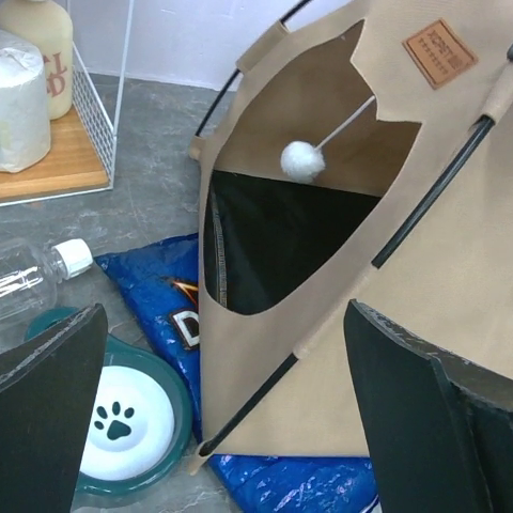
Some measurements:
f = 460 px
When the tent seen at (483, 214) is pulled away from the white pom-pom, which side of the tent goes first, right or left? Answer: right
If the gripper sweeps from the far right of the camera view to the far left, does it pass the white pom-pom after or before passing its current position? Answer: before
Is the tent neither right of the centre nor in the exact middle of the photo? Answer: no
